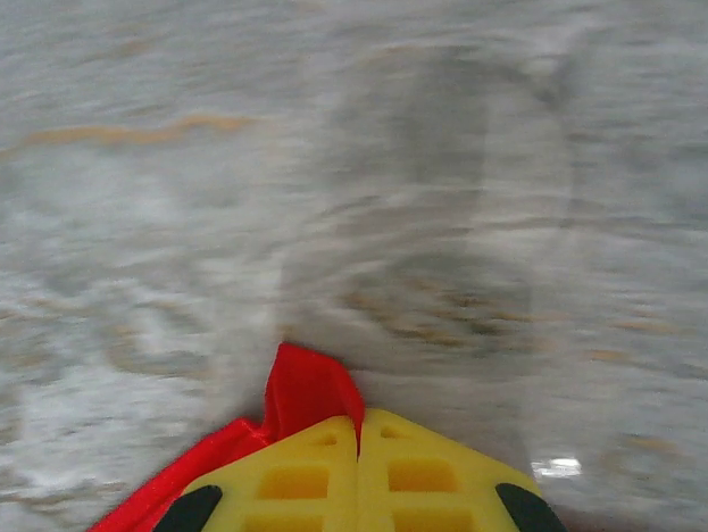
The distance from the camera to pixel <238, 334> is 9 cm.
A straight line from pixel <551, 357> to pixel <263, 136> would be 7 cm long.
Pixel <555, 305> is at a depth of 8 cm.
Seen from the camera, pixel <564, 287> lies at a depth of 8 cm.
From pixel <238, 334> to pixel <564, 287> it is 7 cm.
